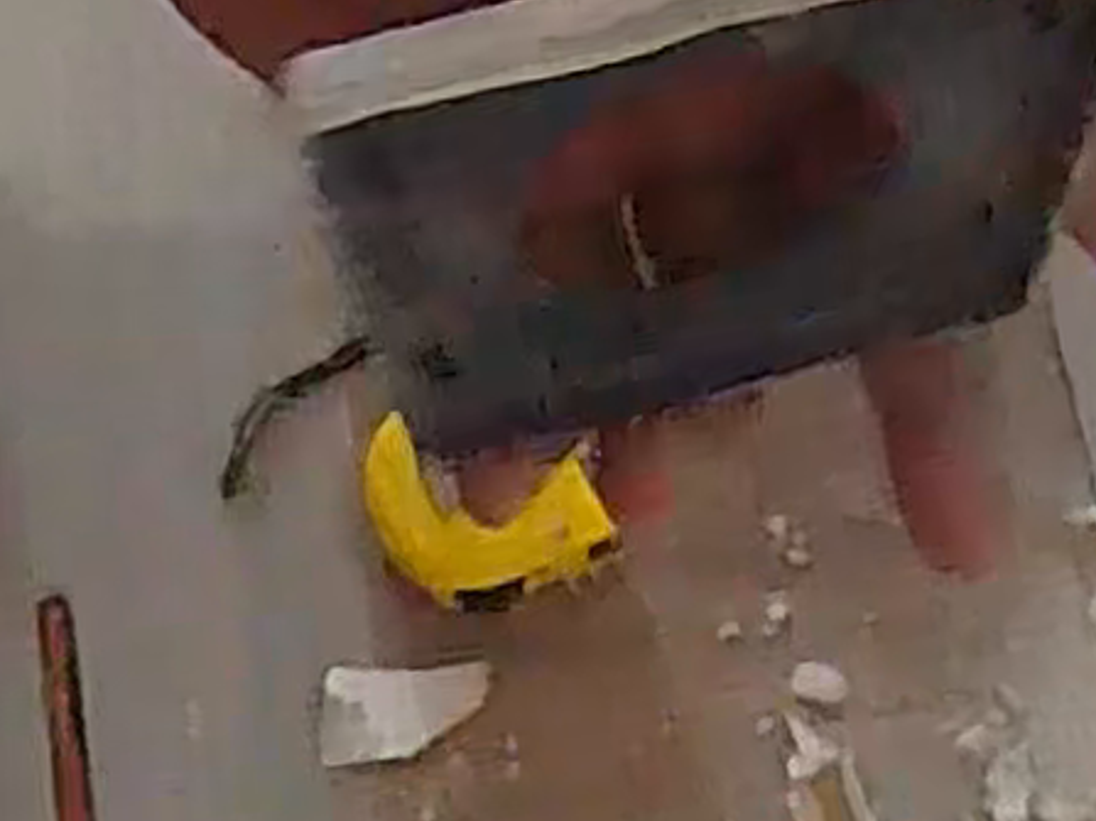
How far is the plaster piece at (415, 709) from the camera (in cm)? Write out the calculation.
Opposite edges: (320, 709), (486, 701)
Physical span ≈ 5.9 cm
Apparent span = √((486 - 320)² + (709 - 701)²) = 166 px
Focal length ≈ 1800 px
Depth = focal length · physical span / apparent span = 1800 · 5.9 / 166 = 64.0 cm
